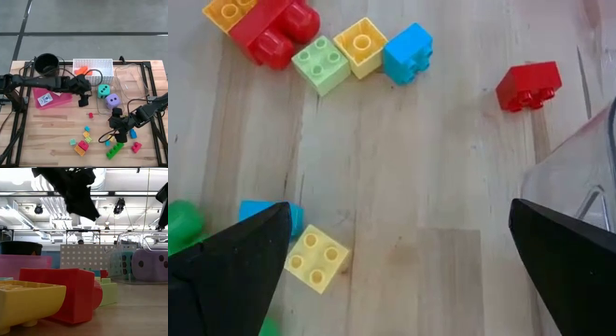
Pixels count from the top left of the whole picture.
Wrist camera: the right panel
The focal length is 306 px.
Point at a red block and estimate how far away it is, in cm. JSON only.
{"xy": [528, 86], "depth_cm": 20.6}
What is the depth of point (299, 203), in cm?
22.1
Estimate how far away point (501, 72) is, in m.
0.244
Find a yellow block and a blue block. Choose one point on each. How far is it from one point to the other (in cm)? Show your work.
Yellow block: at (315, 257), depth ≈ 19.2 cm
Blue block: at (408, 51), depth ≈ 21.5 cm
Gap across the image ≈ 15.1 cm
Depth gap = 21.5 - 19.2 = 2.3 cm
Total distance = √(gap across the image² + depth gap²) = √(15.1² + 2.3²) = 15.3 cm
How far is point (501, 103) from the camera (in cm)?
23.4
